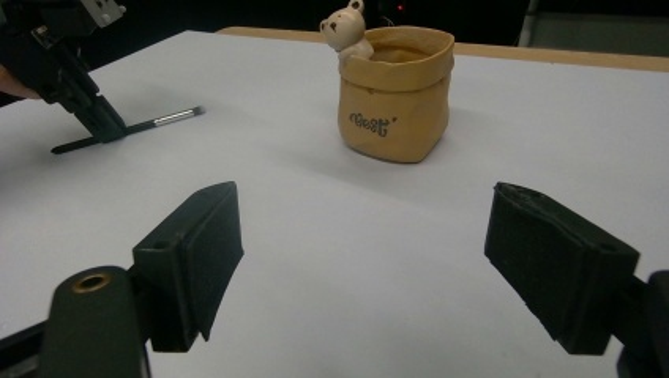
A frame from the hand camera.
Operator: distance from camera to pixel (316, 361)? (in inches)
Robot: 6.1 in
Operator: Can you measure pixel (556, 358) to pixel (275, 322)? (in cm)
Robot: 12.6 cm
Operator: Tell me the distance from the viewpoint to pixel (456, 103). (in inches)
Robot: 12.2 in
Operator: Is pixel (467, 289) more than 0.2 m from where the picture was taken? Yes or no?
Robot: no
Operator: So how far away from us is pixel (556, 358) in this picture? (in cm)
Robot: 14.2 cm
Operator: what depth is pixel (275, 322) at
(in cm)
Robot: 17.1 cm
